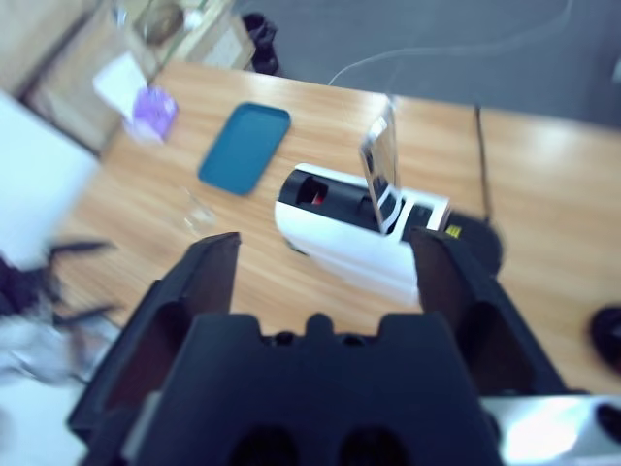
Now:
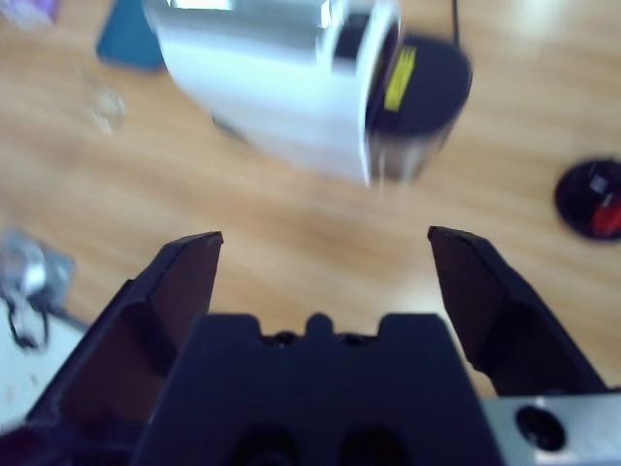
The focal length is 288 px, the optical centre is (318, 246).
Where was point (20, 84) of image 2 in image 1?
[128, 186]
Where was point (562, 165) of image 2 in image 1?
[592, 307]
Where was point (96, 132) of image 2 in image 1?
[186, 234]
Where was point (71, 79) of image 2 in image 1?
[173, 189]
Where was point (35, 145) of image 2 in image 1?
[132, 236]
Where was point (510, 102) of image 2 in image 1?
[538, 250]
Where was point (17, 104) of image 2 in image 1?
[123, 200]
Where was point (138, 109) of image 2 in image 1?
[224, 220]
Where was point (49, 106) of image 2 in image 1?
[150, 207]
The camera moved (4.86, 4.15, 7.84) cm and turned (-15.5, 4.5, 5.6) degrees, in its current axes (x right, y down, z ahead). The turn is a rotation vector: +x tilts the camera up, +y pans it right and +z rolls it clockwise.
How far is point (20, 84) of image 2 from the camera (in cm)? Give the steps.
Same point in image 1: (128, 186)
Lens distortion: too large to triangulate
Depth ≈ 57.3 cm
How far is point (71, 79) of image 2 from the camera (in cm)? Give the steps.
Same point in image 1: (173, 189)
Lens distortion: too large to triangulate
Depth ≈ 54.1 cm
